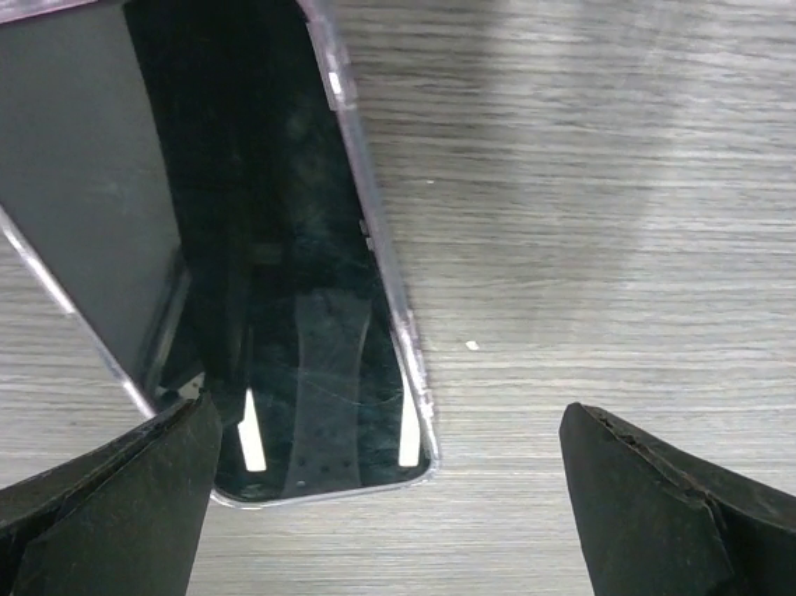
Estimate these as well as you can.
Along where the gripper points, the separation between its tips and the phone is 1.7 cm.
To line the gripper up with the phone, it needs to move 4.4 cm left.
